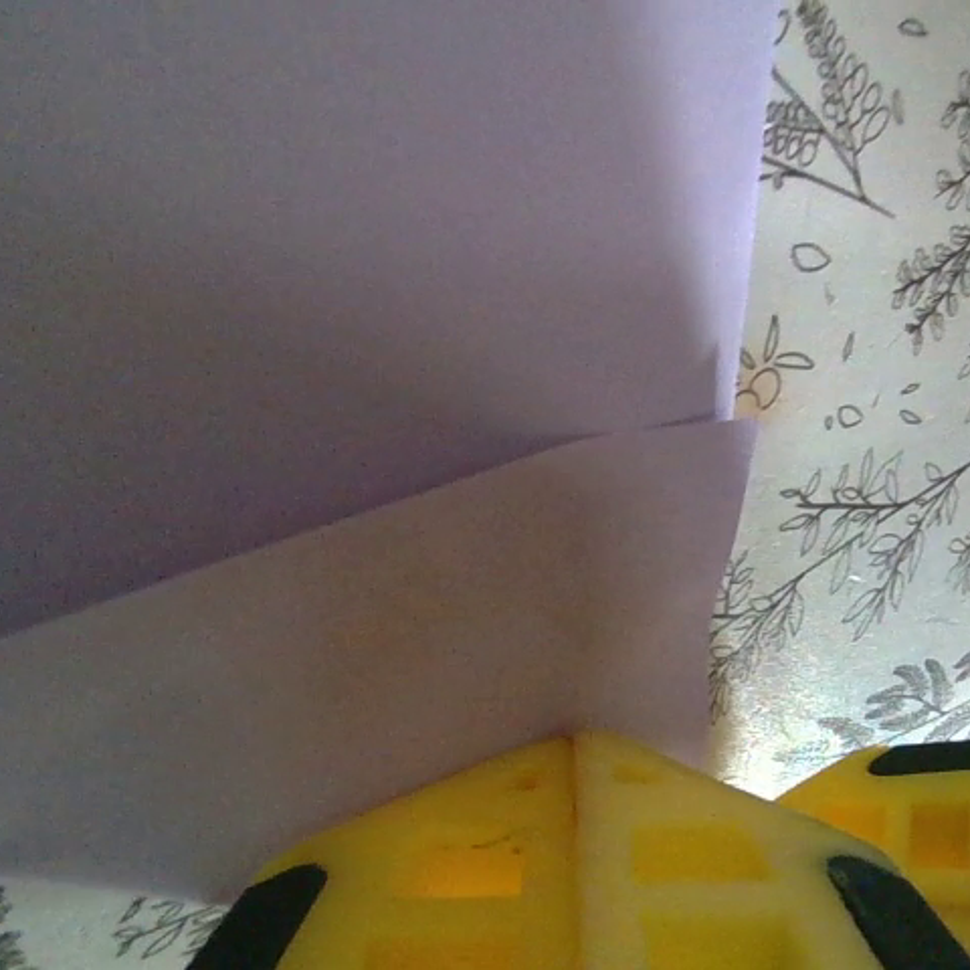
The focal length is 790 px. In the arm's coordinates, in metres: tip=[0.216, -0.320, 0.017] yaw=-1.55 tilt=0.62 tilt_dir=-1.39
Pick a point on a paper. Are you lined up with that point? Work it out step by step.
Paper: at (152, 738)
Where the gripper would land, going straight down: (569, 768)
Gap right in the image ≈ -0.042 m
Gap up in the image ≈ 0.023 m
Image right, in the arm's axes = (cos(yaw), sin(yaw)) = (cos(-1.55), sin(-1.55)) = (0.021, -1.000)
Image up, in the arm's axes = (-sin(yaw), cos(yaw)) = (1.000, 0.021)
Move = gap right × image right + gap up × image up = -0.042 × (0.021, -1.000) + 0.023 × (1.000, 0.021) = (0.022, 0.042) m
Goal = tip + move = (0.216, -0.320) + (0.022, 0.042) = (0.238, -0.278) m
Distance to move = √(0.022² + 0.042²) = 0.047 m
Lined up (within 0.02 m)? 0.047 ≥ 0.02, so no
